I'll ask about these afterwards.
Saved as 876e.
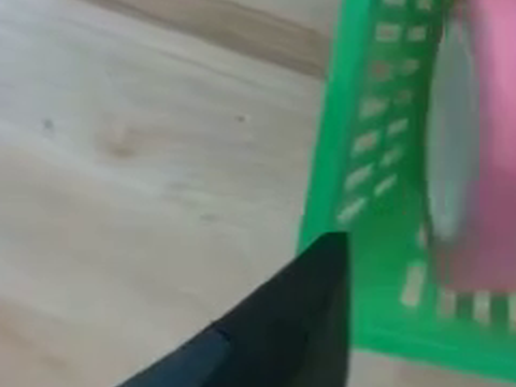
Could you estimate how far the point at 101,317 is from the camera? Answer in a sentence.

The distance from the camera to the point at 101,317 is 8.3 inches.

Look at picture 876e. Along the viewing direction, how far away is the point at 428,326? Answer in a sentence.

Along the camera's viewing axis, the point at 428,326 is 4.8 inches out.

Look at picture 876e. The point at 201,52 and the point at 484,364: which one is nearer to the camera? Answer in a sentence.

Comparing the point at 201,52 and the point at 484,364, the smaller distance from the camera belongs to the point at 484,364.

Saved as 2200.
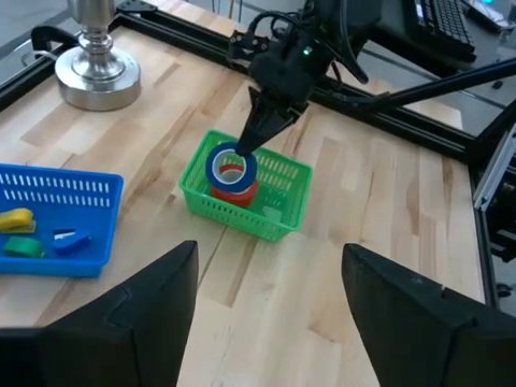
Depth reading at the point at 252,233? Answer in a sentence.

In camera coordinates, the point at 252,233 has a depth of 19.4 inches.

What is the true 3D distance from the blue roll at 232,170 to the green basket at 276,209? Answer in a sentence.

distance from the blue roll at 232,170 to the green basket at 276,209 is roughly 3.7 inches

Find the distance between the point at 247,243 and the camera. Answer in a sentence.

The picture puts the point at 247,243 at a depth of 19.3 inches.

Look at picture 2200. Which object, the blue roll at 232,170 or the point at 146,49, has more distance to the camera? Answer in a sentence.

Between the point at 146,49 and the blue roll at 232,170, the one that lies farther from the camera is the point at 146,49.

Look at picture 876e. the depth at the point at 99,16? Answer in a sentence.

The z-distance from the camera to the point at 99,16 is 7.5 inches.

